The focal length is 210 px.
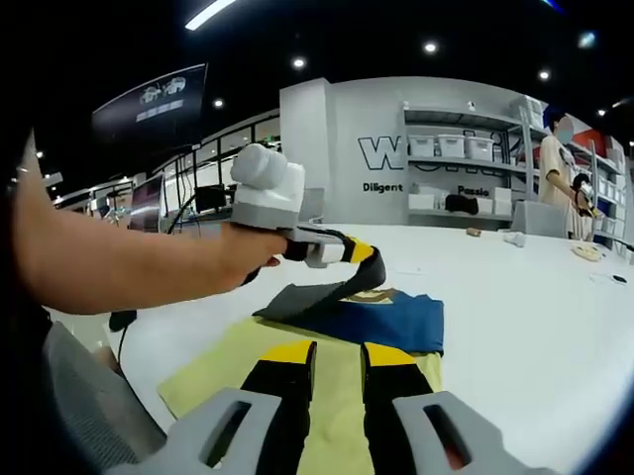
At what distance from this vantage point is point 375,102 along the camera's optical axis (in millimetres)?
2246

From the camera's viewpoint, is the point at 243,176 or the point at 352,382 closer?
the point at 243,176

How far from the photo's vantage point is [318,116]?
7.582 feet

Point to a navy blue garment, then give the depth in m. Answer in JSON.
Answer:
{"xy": [391, 319], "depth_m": 0.337}

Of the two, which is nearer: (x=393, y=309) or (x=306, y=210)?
(x=393, y=309)

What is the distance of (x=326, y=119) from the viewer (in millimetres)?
2305

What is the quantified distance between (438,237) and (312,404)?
0.852 metres

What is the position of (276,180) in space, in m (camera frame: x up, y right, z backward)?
(0.059, -0.045, -0.170)

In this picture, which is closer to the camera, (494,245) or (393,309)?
(393,309)

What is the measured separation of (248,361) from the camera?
0.264m

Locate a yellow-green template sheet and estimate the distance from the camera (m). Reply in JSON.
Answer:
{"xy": [213, 371], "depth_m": 0.235}

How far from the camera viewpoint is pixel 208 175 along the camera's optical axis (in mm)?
4082

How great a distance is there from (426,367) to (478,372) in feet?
0.274

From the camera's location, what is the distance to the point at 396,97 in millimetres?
2128

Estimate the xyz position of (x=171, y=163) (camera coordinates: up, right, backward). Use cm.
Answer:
(245.7, -453.4, -439.8)

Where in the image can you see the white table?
[515,327]

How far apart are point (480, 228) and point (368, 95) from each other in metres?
2.293

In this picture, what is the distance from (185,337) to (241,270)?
277 millimetres

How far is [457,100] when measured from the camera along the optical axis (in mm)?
1838

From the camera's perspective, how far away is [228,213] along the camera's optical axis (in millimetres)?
2409
